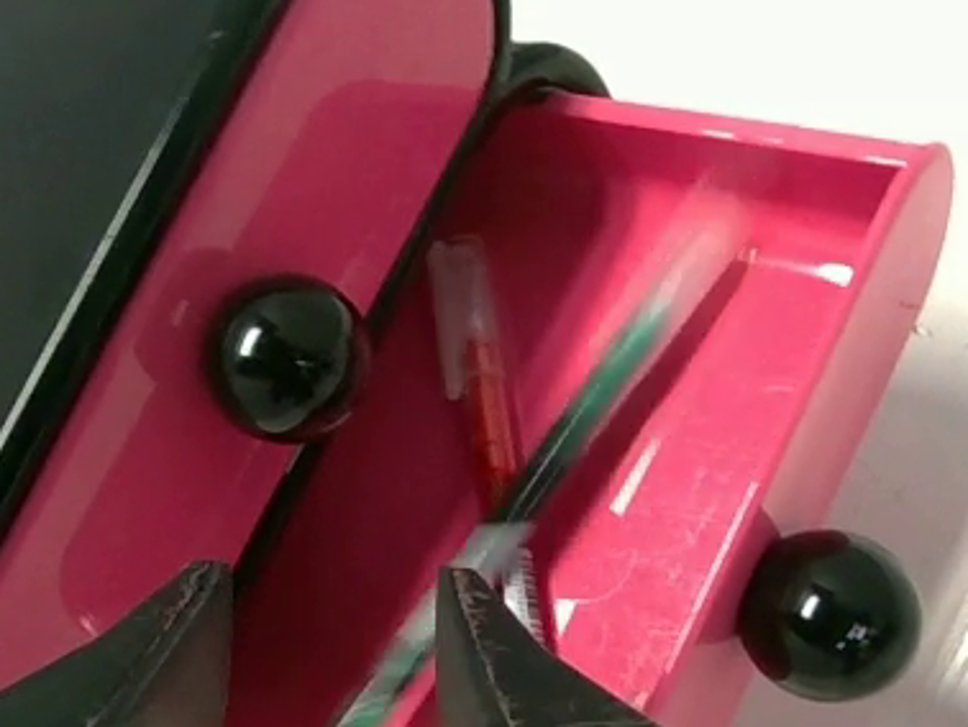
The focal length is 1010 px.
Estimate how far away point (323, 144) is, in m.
0.19
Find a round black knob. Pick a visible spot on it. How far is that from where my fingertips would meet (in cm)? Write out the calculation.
Where the fingertips would meet: pixel (328, 589), depth ≈ 14.9 cm
Round black knob: pixel (830, 605), depth ≈ 17.0 cm
Forward = object depth − fingertip depth = 17.0 − 14.9 = 2.1 cm
Right of the fingertips ≈ 8.4 cm
Down from the fingertips ≈ 0.5 cm
Total distance = √(forward² + right² + down²) = √(2.1² + 8.4² + 0.5²) = 8.7 cm
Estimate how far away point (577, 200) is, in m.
0.24
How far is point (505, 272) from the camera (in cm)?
24.8
